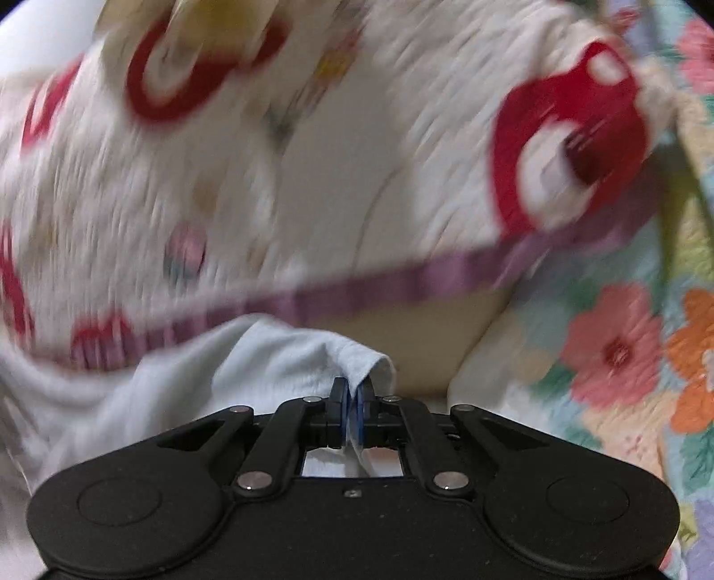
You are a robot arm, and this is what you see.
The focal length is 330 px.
depth of the floral fabric at [625, 348] (millimeters):
300
the surface at [251, 175] depth (from camera) (millimeters):
327
the surface at [550, 220] vs the surface at [99, 350] closest:
surface at [550, 220]
the surface at [251, 175] distance from the floral fabric at [625, 348] (millimeters):
484
distance from camera to the surface at [271, 311] (millimeters):
365
distance camera to the surface at [490, 340] (millimeters):
377
distance from camera to the surface at [168, 175] (millimeters):
332
distance camera to the surface at [297, 212] (millimeters):
333
